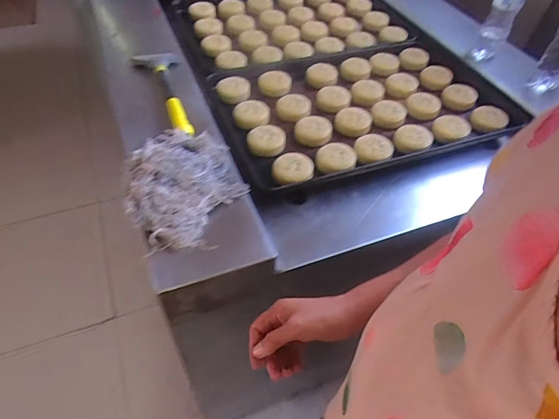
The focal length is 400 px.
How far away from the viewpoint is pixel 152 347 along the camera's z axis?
132.4 centimetres

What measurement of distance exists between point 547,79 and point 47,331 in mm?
1668

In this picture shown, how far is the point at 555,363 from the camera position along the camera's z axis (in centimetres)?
19.8

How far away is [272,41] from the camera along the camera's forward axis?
109.5cm

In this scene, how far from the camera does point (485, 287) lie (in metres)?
0.257

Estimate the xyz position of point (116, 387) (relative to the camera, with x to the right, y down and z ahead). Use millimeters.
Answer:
(-499, 542, 1209)

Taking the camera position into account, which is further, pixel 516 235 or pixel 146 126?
pixel 146 126

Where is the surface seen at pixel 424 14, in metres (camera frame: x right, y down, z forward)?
(0.465, -0.626, 1.273)

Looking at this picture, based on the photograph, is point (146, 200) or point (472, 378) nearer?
point (472, 378)

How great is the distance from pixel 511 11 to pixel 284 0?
25.56 inches

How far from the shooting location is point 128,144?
837 millimetres

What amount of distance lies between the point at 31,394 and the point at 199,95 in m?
1.057

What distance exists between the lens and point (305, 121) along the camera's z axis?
0.806 m

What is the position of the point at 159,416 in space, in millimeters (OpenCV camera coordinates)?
(-359, 617, 1184)

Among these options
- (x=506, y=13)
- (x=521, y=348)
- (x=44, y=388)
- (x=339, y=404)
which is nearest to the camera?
(x=521, y=348)

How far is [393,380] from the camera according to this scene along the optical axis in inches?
11.36

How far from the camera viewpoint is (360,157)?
74.6 centimetres

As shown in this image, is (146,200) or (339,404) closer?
(339,404)

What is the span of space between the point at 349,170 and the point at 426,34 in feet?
2.342

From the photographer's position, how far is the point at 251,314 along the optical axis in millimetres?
684

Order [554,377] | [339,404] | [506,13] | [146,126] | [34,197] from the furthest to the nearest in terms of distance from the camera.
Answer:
[34,197] > [506,13] > [146,126] > [339,404] > [554,377]

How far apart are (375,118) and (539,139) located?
59.1cm

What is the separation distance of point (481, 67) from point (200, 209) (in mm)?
841
